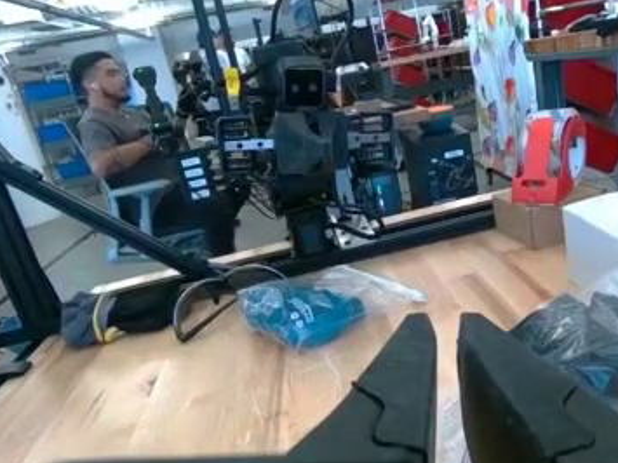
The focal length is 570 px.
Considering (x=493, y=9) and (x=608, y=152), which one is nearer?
(x=608, y=152)

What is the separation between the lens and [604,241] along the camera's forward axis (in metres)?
0.442

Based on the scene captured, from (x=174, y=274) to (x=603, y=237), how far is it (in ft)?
1.852

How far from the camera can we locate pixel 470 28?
3.448 m

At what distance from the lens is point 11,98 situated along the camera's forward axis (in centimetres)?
476.9

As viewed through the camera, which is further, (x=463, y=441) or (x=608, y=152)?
(x=608, y=152)

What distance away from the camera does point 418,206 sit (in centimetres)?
232.3

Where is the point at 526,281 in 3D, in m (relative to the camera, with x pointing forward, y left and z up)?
(0.567, -0.228, -0.052)

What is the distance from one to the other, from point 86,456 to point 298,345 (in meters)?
0.193

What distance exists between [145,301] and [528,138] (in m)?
0.496

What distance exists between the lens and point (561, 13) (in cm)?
247.3

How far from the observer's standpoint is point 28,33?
188.18 inches

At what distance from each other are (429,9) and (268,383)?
4.618m

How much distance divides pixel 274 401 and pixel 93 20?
4867mm

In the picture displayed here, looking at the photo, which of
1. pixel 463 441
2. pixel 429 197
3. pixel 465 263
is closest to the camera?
pixel 463 441

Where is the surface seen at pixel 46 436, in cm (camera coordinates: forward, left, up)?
(52.4, 22.4, -17.8)

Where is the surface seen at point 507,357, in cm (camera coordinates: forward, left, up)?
(8.1, -3.0, -1.9)

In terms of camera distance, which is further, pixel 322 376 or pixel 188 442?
pixel 322 376

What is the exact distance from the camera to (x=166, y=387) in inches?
21.66

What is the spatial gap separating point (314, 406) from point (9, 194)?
0.498m

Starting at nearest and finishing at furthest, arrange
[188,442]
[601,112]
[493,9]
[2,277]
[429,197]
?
1. [188,442]
2. [2,277]
3. [429,197]
4. [601,112]
5. [493,9]

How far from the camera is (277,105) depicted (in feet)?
1.995

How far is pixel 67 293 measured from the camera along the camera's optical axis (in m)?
0.849
